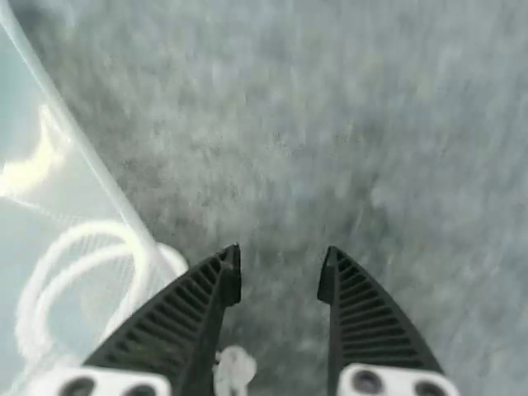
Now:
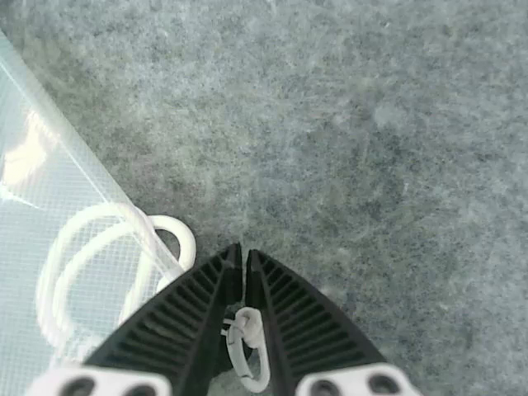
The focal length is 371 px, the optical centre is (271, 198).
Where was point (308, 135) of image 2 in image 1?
[308, 200]
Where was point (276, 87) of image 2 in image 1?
[287, 151]
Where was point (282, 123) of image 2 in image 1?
[287, 184]
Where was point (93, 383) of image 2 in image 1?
on the gripper
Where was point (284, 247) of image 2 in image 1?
[272, 296]
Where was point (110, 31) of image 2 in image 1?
[144, 72]
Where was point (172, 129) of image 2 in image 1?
[184, 169]
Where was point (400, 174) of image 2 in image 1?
[386, 249]
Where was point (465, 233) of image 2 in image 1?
[437, 314]
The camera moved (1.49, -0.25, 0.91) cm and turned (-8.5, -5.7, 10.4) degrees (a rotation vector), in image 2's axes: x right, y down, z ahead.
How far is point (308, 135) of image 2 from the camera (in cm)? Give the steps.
In image 1: (308, 200)
Lens distortion: small
Without the rotation = (308, 200) rotated by (8.5, 5.7, -10.4) degrees = (341, 134)
Shift in x = 341 − 308 = 33 px
Pixels from centre = 341 − 271 = 70 px
Depth = (focal length × move right − pixels from centre × move ahead) / shift = (371 × 1.49 − 70 × 0.91) / 33 = (552.79 − 63.7) / 33 = 489.09 / 33 = 14.8 cm
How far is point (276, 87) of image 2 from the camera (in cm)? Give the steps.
In image 1: (287, 151)
Lens distortion: small
Without the rotation = (287, 151) rotated by (8.5, 5.7, -10.4) degrees = (311, 88)
Shift in x = 311 − 276 = 35 px
Pixels from centre = 311 − 271 = 40 px
Depth = (focal length × move right − pixels from centre × move ahead) / shift = (371 × 1.49 − 40 × 0.91) / 35 = (552.79 − 36.4) / 35 = 516.39 / 35 = 14.8 cm
